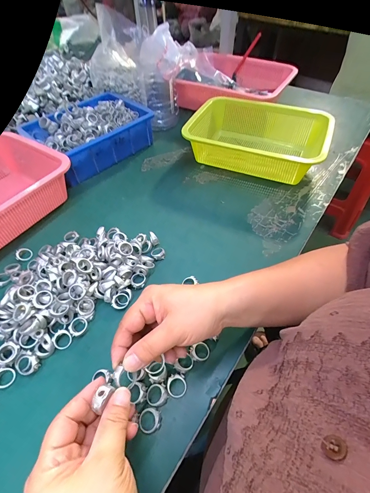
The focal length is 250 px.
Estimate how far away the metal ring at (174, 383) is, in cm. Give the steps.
Edges: (177, 373), (177, 398)
True span ≈ 2.8 cm
Apparent span = 398 − 373 = 25 px
Distance from the camera = focal length × true span / apparent span = 250 × 2.8 / 25 = 28.0 cm
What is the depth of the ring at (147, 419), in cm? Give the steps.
Edges: (150, 407), (150, 434)
True span ≈ 2.8 cm
Apparent span = 434 − 407 = 27 px
Distance from the camera = focal length × true span / apparent span = 250 × 2.8 / 27 = 25.9 cm
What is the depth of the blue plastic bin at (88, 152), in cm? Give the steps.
Edges: (17, 131), (153, 113)
True span ≈ 30.4 cm
Apparent span = √((153 − 17)² + (131 − 113)²) = 137 px
Distance from the camera = focal length × true span / apparent span = 250 × 30.4 / 137 = 55.5 cm
